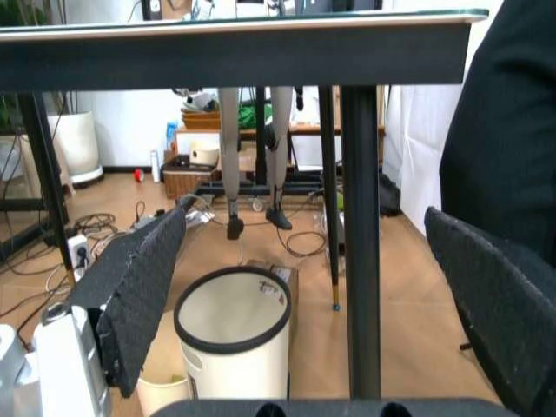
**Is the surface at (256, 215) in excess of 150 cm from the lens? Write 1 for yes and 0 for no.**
1

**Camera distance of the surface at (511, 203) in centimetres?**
40.1 cm

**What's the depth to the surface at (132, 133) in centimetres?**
282.9 cm

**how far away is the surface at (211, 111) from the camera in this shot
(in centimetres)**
242.2 cm

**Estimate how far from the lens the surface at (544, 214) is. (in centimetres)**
38.8 cm

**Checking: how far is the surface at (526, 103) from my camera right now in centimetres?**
39.3 cm

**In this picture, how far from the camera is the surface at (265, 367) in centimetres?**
47.6 cm

